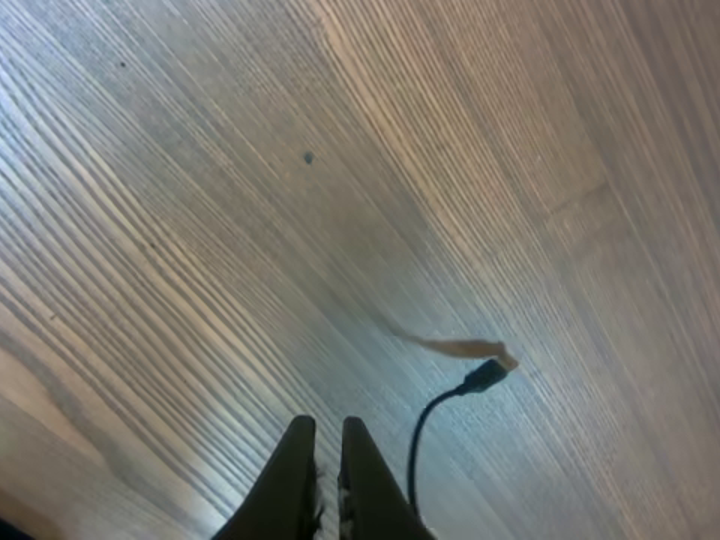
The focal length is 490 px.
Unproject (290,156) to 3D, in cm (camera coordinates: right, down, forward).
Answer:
(-3.7, -6.0, 25.6)

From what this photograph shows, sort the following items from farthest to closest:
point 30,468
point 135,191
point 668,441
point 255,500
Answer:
point 668,441 → point 30,468 → point 135,191 → point 255,500

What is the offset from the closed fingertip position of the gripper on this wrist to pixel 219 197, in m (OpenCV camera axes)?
(-0.069, -0.073, 0.163)

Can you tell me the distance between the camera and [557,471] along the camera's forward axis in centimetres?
39.3

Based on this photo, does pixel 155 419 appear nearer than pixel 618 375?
Yes

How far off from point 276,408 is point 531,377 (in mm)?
178

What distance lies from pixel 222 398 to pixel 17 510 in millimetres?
169

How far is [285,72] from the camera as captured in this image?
23.9 cm

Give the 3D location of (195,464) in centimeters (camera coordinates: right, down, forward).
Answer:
(-11.3, 13.4, 32.7)

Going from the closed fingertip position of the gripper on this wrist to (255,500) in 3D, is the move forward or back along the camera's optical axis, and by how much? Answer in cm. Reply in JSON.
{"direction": "back", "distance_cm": 3.4}

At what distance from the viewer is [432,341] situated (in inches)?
12.58

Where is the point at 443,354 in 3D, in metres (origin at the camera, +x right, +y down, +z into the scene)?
(0.054, 0.056, 0.326)

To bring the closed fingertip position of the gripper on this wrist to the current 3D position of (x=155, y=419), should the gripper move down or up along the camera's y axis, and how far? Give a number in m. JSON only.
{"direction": "down", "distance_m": 0.063}

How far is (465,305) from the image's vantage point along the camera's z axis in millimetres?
313

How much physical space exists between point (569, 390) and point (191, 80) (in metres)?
0.32

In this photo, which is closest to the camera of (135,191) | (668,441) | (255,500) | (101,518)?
(255,500)

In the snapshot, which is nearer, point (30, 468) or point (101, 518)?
point (30, 468)

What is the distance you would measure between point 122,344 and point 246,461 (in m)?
0.12

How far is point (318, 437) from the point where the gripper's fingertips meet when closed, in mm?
255

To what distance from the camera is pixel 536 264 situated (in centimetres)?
31.0

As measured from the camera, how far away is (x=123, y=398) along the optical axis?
0.972 ft

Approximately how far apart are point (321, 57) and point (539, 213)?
15.5 cm

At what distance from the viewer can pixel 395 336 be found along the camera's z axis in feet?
1.03

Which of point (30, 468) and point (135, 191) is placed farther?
point (30, 468)

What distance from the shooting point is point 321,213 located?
0.890 ft

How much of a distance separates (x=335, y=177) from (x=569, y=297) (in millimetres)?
176

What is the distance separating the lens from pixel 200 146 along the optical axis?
0.24 metres
